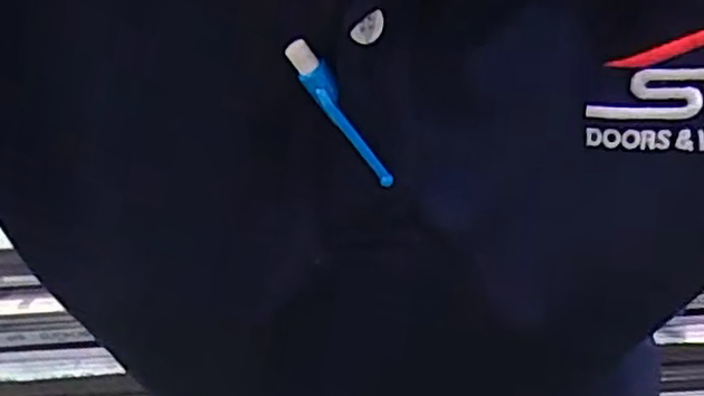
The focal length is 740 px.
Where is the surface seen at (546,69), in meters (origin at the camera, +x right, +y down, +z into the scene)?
(0.061, -0.040, 0.232)

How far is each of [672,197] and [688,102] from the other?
0.046 meters

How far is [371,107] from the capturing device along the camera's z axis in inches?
8.86

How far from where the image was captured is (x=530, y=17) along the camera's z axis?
0.227 metres

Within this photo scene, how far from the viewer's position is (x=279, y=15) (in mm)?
219

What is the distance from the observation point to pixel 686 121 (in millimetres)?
230

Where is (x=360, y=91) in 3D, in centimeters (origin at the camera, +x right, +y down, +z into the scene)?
(0.3, -3.2, 22.3)

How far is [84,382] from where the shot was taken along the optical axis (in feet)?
4.870

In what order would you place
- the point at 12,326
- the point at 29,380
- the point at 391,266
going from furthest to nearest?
the point at 12,326 > the point at 29,380 > the point at 391,266

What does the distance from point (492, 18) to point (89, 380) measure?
144.5cm

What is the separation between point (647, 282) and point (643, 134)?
0.068m

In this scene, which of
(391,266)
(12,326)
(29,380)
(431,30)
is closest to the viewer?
(431,30)

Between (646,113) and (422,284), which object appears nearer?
(646,113)

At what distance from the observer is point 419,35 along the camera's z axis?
223mm

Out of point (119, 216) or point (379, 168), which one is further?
point (119, 216)

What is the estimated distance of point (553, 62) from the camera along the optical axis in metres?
0.231

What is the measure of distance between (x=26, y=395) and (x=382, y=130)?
1.459 metres

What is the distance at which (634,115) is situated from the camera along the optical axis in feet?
0.769

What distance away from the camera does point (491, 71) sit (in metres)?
0.230

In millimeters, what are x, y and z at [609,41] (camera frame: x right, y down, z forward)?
(80, -48, 230)

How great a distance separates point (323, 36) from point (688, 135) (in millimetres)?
118

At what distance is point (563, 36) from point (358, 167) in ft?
0.247
